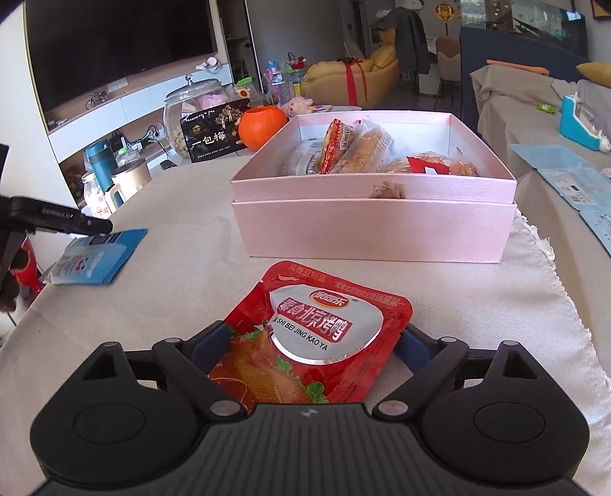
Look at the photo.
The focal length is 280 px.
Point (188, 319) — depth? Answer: ~182 mm
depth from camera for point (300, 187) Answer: ~176 mm
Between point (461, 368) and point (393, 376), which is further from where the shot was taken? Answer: Point (393, 376)
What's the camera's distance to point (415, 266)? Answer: ~190 mm
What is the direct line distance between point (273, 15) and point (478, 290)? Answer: ~3821 mm
